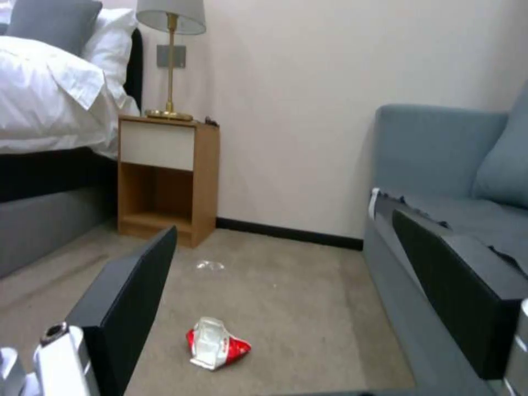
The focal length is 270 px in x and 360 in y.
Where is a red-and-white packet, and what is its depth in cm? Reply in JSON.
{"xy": [215, 348], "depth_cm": 63.8}
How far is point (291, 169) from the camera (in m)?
1.453
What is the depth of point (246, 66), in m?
1.442
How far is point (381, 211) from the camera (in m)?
0.946
